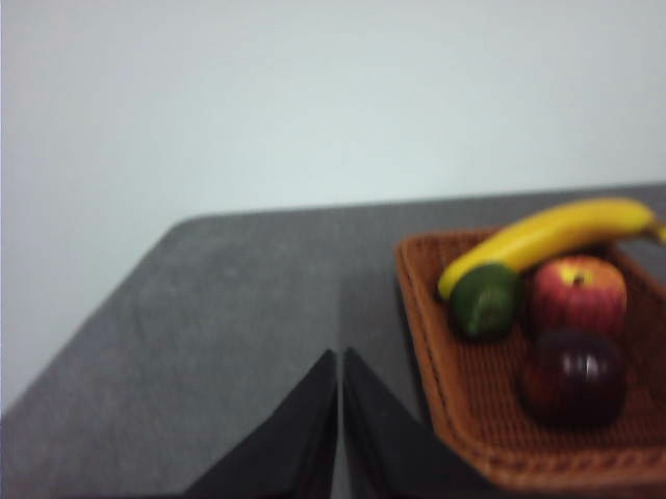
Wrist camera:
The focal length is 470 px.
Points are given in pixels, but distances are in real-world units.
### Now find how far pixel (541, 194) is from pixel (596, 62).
19.6 cm.

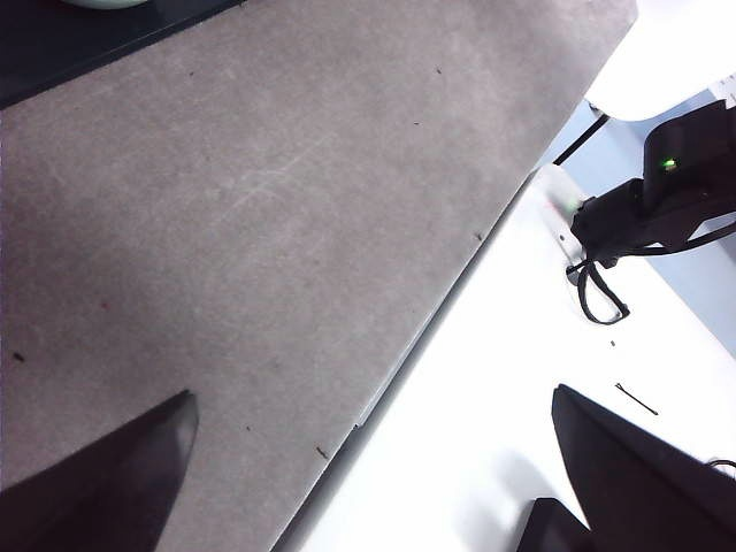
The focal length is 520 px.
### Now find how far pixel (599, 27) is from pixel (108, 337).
69.6 cm.

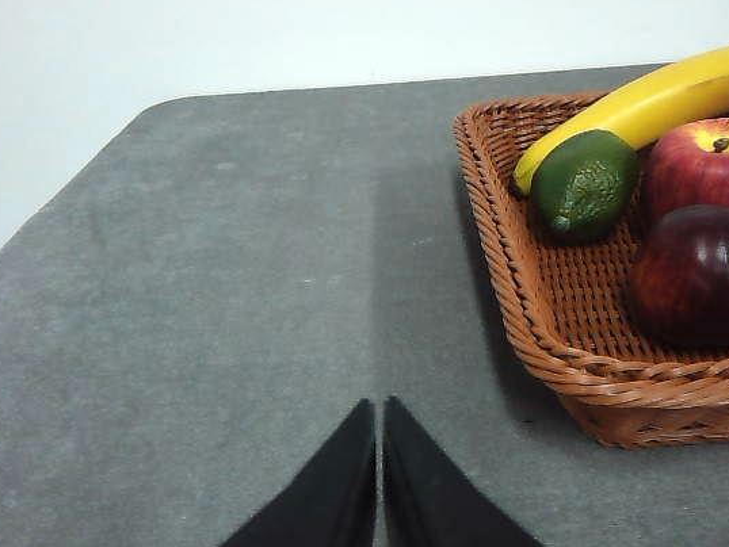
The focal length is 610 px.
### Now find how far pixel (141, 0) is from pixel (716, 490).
67.8 cm.

